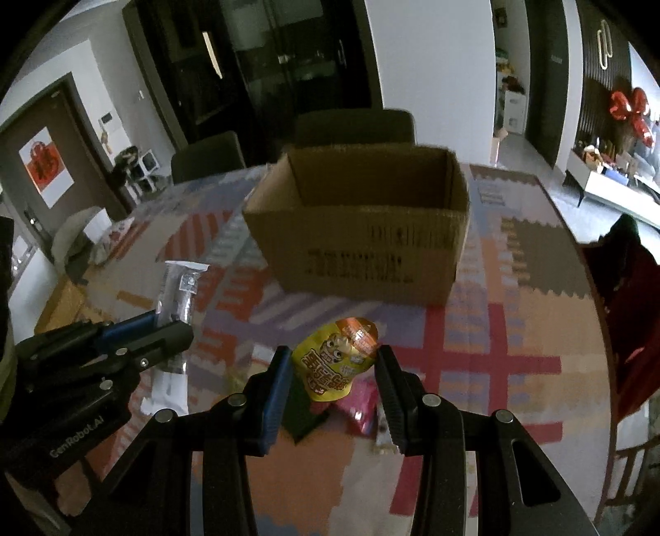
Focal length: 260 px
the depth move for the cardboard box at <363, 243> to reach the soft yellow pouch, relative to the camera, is closer
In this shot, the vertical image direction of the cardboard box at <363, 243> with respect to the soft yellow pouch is up.
